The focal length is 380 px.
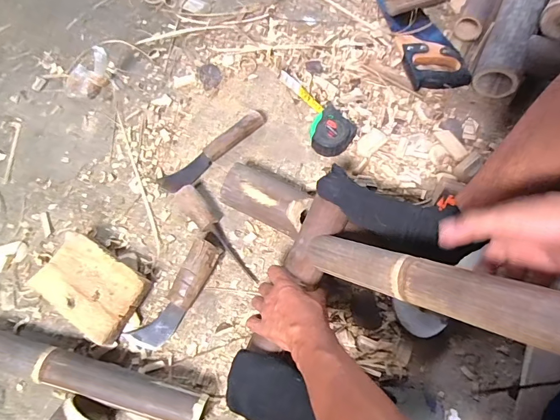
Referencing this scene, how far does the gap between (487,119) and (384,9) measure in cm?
31.9

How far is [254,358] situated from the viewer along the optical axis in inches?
20.32

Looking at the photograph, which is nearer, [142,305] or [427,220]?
[427,220]

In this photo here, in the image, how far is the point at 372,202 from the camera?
55.5cm

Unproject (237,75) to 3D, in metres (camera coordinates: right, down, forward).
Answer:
(-0.089, -0.279, 0.785)

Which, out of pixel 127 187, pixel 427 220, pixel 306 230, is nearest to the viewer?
pixel 427 220

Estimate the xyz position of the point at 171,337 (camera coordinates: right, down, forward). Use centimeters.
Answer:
(-17.5, 20.6, 61.0)

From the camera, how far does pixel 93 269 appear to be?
0.601 metres

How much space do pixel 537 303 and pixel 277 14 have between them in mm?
752

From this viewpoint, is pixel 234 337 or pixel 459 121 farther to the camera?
pixel 459 121

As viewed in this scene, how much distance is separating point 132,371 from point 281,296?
25.7 cm

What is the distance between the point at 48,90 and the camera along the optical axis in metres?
0.764

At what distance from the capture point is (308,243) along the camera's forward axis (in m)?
0.568

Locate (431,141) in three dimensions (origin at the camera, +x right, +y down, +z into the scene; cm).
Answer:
(28.6, -13.0, 71.2)

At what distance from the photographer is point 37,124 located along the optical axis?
73.8 centimetres

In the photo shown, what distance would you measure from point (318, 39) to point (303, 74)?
0.110 metres

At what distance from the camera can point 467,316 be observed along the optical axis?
1.232 ft

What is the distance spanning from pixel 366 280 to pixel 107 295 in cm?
39.5

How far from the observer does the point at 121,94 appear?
0.758m

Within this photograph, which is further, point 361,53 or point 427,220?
point 361,53

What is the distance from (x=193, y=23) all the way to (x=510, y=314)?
2.620ft

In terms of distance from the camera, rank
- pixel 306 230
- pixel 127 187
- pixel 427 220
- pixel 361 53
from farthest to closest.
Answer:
pixel 361 53 → pixel 127 187 → pixel 306 230 → pixel 427 220

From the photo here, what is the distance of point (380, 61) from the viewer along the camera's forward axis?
77.1 cm
